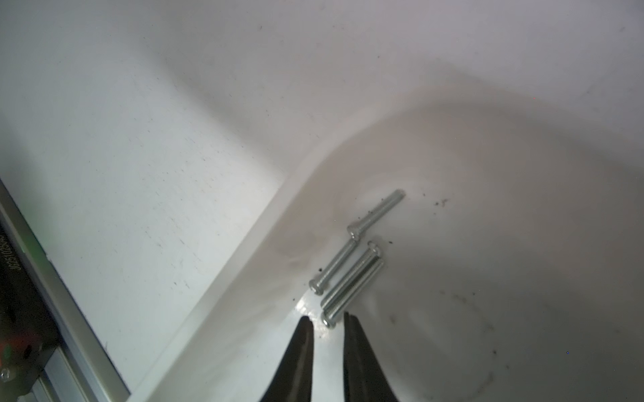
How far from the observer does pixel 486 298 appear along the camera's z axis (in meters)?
0.104

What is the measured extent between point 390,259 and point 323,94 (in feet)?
0.319

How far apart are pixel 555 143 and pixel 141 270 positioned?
9.85 inches

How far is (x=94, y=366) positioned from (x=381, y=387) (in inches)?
8.46

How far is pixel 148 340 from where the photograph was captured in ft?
0.495

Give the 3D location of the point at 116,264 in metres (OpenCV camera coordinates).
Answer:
(-0.150, 0.043, 0.164)

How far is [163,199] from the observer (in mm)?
159

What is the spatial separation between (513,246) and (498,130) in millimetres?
53

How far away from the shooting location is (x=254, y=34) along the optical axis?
0.503 feet

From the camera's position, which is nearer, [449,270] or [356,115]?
[449,270]

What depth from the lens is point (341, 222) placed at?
0.123 meters

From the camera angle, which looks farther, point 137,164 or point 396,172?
point 137,164

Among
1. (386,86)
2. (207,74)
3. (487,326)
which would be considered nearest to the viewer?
(487,326)

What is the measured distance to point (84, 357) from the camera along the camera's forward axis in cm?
16.4

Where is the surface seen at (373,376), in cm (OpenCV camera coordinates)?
(1.4, 4.6, 6.4)

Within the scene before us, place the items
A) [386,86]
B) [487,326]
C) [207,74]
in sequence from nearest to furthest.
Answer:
[487,326], [386,86], [207,74]

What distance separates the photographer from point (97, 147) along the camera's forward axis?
181 mm

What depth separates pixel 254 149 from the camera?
144 millimetres

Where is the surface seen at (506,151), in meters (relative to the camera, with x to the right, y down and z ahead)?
(0.089, -0.022, 0.109)

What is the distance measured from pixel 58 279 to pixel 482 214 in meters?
0.299

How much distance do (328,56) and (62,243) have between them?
245 mm

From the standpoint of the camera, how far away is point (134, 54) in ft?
0.597

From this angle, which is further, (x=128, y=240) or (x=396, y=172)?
(x=128, y=240)
